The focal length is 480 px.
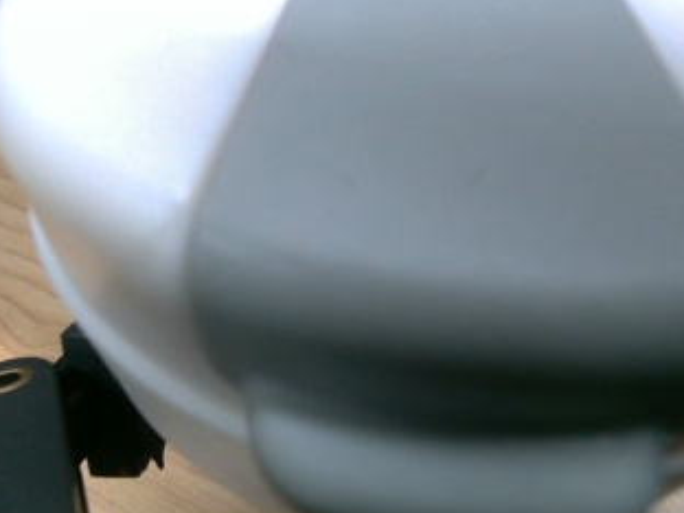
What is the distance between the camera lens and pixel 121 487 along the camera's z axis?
0.12m

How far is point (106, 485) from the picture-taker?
12.0cm

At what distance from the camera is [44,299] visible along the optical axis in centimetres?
16.4

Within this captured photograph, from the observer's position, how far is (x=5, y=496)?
0.153 ft

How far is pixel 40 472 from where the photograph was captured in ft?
0.16

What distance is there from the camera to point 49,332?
0.16 meters

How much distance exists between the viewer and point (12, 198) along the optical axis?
19.7 cm

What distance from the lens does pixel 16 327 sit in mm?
157
